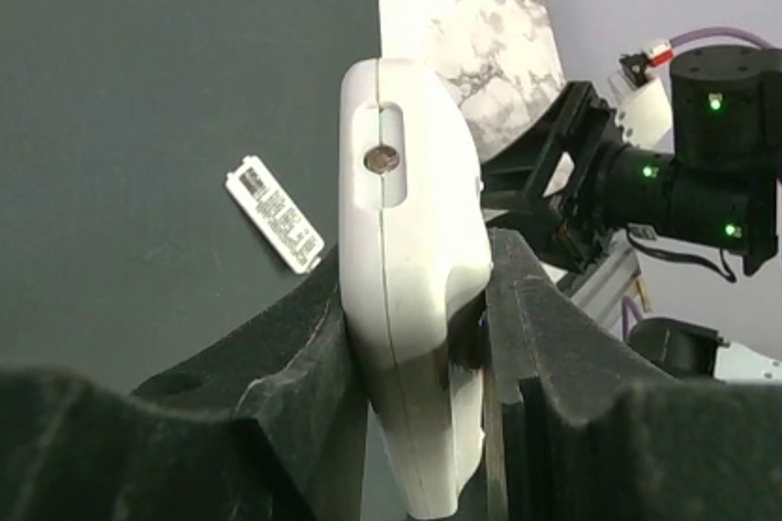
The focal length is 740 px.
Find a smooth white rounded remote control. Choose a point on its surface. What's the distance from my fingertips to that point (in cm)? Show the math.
Where the fingertips would meet: pixel (438, 247), depth ≈ 14.9 cm
Smooth white rounded remote control: pixel (417, 267), depth ≈ 9.6 cm
Forward = object depth − fingertip depth = 9.6 − 14.9 = -5.3 cm
Right of the fingertips ≈ -0.1 cm
Down from the fingertips ≈ -0.4 cm
Straight-line distance = √(forward² + right² + down²) = √((-5.3)² + (-0.1)² + (-0.4)²) = 5.3 cm
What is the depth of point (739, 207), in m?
0.44
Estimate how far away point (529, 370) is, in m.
0.08
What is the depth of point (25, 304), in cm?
24.3
